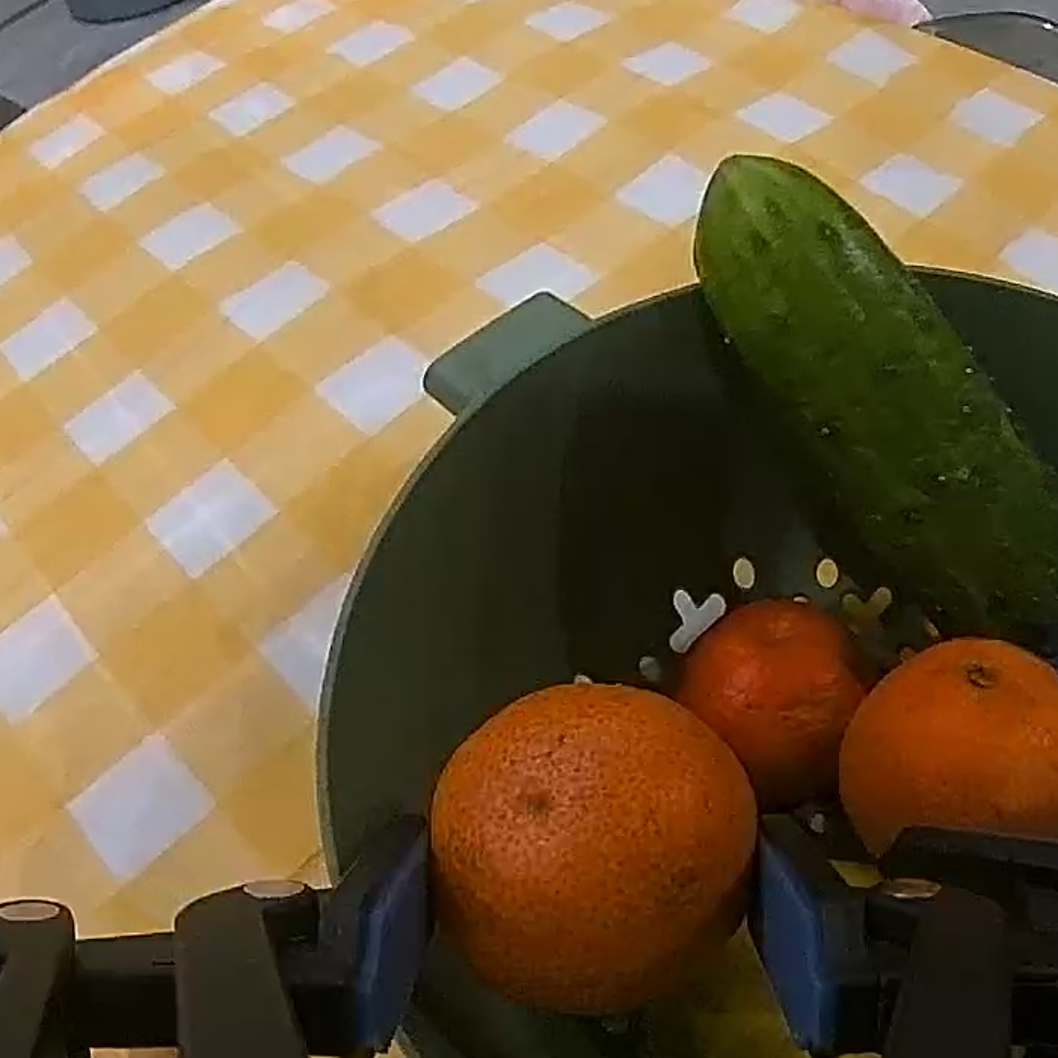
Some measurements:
**Question:** Tell me if the cucumber is wider than 0.081 meters. Yes or no?
**Answer:** No.

**Question:** Work out how far the cucumber is from the camera's viewpoint.
**Answer:** Roughly 0.193 meters.

**Question:** Before I go further, how long is the cucumber?
**Answer:** Roughly 0.104 meters.

